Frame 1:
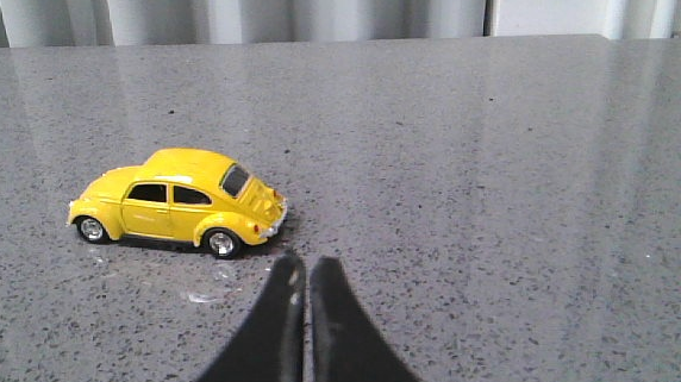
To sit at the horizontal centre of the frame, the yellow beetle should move right.
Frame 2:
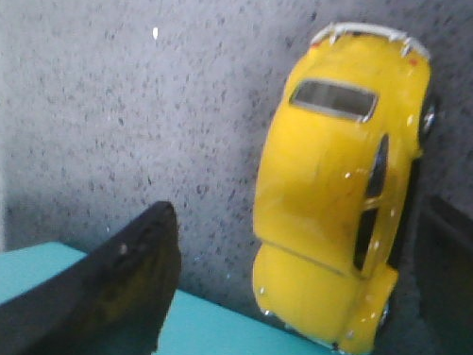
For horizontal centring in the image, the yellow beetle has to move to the left.
